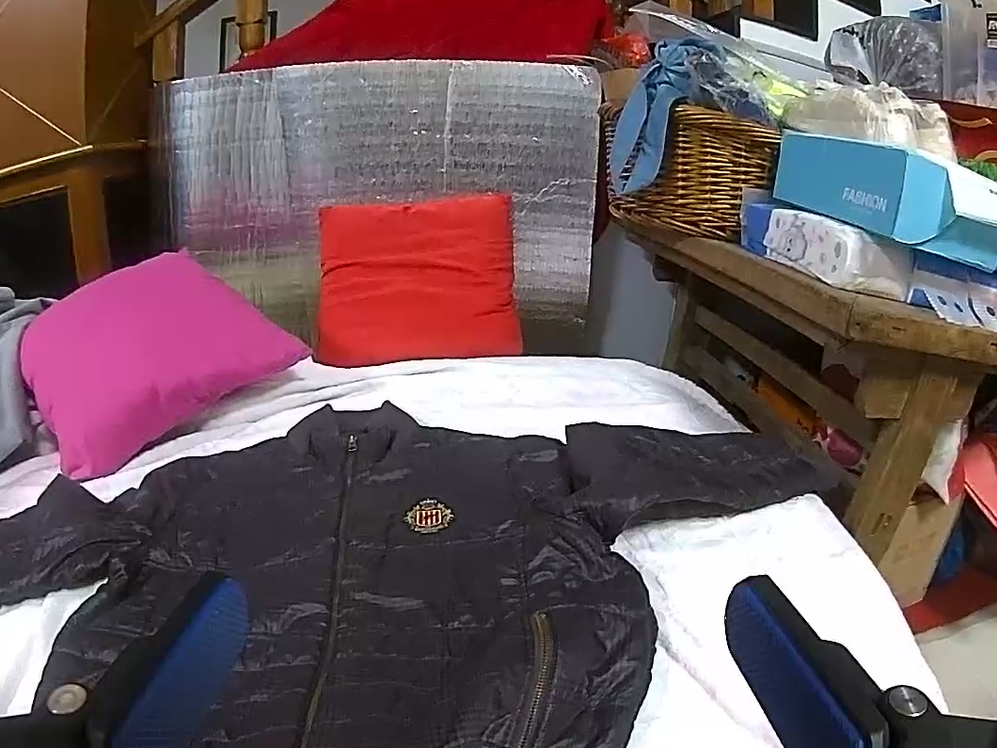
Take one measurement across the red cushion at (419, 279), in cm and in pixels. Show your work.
Actual span ≈ 39.1 cm
Edge pixels: (319, 287), (514, 273)
Span in the image = √((514 − 319)² + (287 − 273)²) = 196 px
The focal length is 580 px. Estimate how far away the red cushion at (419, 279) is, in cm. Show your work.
Distance = focal length × actual span / span in the image = 580 × 39.1 / 196 = 115.7 cm
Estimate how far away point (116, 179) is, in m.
0.975
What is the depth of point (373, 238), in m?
1.134
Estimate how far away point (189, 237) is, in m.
1.160
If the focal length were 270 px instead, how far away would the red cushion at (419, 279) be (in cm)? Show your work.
Distance = focal length × actual span / span in the image = 270 × 39.1 / 196 = 53.9 cm
